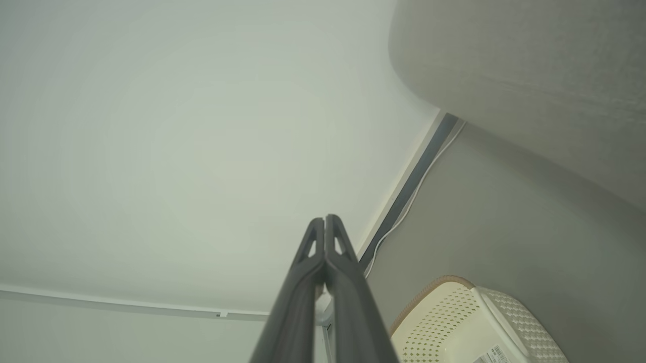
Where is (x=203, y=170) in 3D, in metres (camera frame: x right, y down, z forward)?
(-0.321, -0.081, 0.674)

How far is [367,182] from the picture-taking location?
799mm

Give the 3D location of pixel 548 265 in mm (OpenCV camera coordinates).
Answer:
(408, 119, 424)

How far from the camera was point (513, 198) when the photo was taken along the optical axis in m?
0.52

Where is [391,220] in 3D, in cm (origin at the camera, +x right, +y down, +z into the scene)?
(25.4, 7.4, 89.0)

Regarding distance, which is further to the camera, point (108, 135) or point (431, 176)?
point (431, 176)

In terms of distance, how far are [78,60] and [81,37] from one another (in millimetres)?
48

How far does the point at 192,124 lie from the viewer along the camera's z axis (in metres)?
0.61

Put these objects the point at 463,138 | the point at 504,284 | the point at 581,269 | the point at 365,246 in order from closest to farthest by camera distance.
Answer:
the point at 581,269
the point at 504,284
the point at 463,138
the point at 365,246

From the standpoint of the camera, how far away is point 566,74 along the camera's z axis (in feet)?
0.50

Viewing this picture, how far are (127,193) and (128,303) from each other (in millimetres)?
476

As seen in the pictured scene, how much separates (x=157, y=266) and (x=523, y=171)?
1.06 m

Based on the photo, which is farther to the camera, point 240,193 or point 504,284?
point 240,193

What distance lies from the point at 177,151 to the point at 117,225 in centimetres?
31.6

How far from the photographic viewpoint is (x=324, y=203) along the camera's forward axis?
810 mm

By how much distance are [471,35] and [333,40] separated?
41.6cm

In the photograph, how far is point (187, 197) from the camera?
2.331 feet

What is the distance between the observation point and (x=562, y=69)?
155 mm

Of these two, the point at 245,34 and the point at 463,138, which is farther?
the point at 463,138

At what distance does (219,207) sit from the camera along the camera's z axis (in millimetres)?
745

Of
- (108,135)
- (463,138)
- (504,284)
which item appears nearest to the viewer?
(504,284)

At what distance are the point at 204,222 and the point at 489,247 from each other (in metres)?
0.77

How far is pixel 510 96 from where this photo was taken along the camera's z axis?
20.3 centimetres
